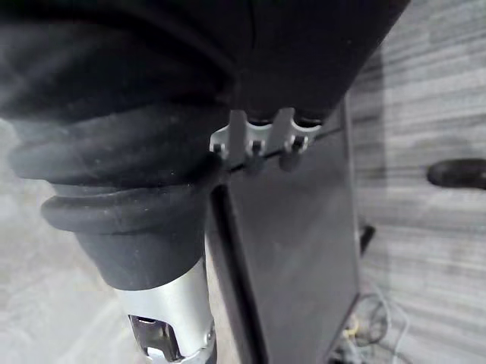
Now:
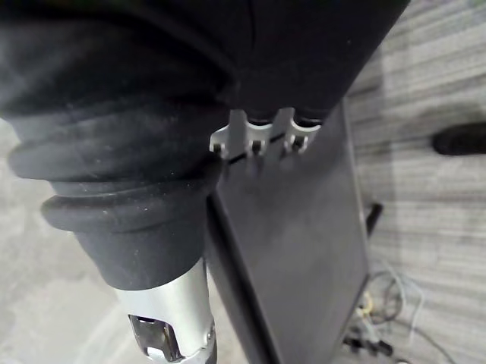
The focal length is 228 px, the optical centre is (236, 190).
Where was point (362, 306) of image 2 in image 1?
[348, 328]
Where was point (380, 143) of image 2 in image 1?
[378, 169]
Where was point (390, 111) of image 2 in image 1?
[389, 139]
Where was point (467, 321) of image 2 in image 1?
[449, 349]
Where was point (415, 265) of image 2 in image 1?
[403, 289]
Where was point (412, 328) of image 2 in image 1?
[395, 353]
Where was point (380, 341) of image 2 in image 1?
[363, 362]
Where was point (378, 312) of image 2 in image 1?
[363, 334]
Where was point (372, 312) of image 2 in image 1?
[357, 333]
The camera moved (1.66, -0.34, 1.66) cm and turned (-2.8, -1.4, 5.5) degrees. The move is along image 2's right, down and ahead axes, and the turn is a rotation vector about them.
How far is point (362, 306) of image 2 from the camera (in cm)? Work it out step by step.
In image 1: (348, 328)
Lens distortion: small
Without the rotation = (348, 328) rotated by (2.8, 1.4, -5.5) degrees = (364, 304)
Parallax in x = 364 - 362 = 2 px, too small to triangulate
Depth ≈ 82.6 cm
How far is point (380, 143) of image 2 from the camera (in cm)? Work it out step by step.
In image 1: (378, 169)
Lens distortion: small
Without the rotation = (378, 169) rotated by (2.8, 1.4, -5.5) degrees = (384, 143)
Parallax in x = 384 - 380 = 4 px, too small to triangulate
Depth ≈ 56.4 cm
